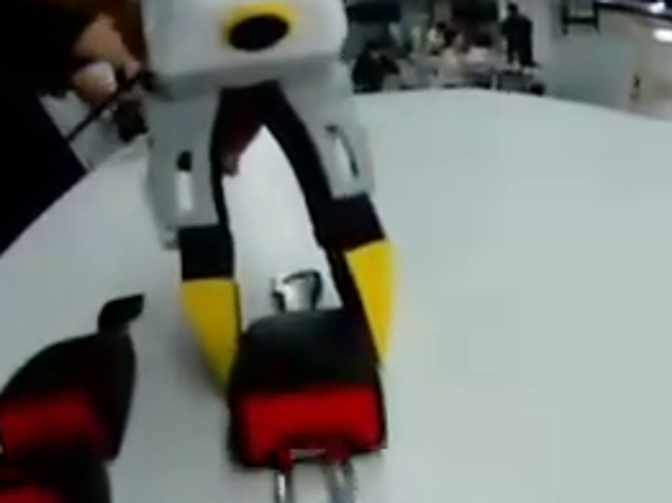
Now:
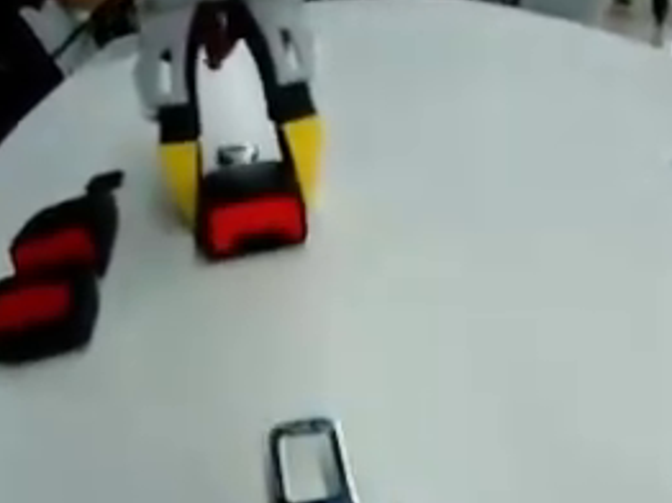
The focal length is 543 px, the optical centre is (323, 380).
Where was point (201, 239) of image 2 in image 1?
[245, 414]
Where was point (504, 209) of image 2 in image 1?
[616, 355]
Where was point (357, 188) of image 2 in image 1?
[436, 331]
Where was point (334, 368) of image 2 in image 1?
out of view
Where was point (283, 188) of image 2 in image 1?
[357, 347]
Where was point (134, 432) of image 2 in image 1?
out of view
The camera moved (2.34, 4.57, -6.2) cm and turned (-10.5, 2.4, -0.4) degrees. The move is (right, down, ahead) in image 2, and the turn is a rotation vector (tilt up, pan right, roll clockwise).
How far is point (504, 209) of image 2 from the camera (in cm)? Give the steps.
Match in image 1: (616, 355)
Lens distortion: too large to triangulate
Depth ≈ 28.7 cm
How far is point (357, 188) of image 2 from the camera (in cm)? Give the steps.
Match in image 1: (436, 331)
Lens distortion: too large to triangulate
Depth ≈ 31.3 cm
